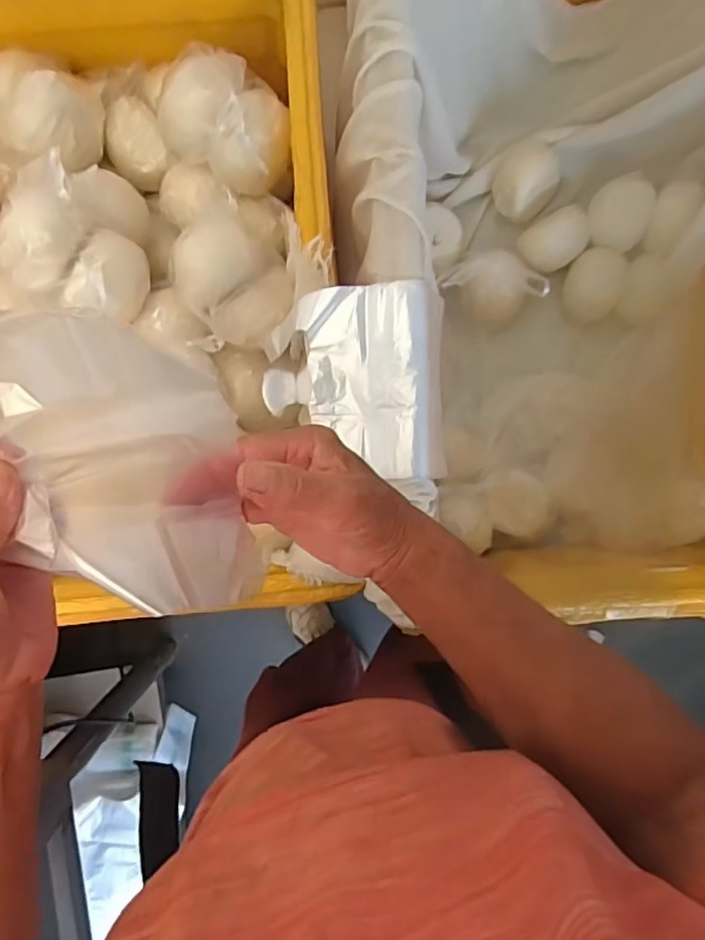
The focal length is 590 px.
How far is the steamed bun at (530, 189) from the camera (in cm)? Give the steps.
Edge pixels: (525, 149), (525, 223)
Real size ≈ 9.6 cm
Size in pixels = 223 - 149 = 74 px
Depth = focal length × real size / size in pixels = 590 × 9.6 / 74 = 76.5 cm
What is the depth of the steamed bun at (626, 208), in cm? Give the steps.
Edge pixels: (623, 175), (623, 253)
Real size ≈ 10.0 cm
Size in pixels = 253 - 175 = 78 px
Depth = focal length × real size / size in pixels = 590 × 10.0 / 78 = 75.6 cm
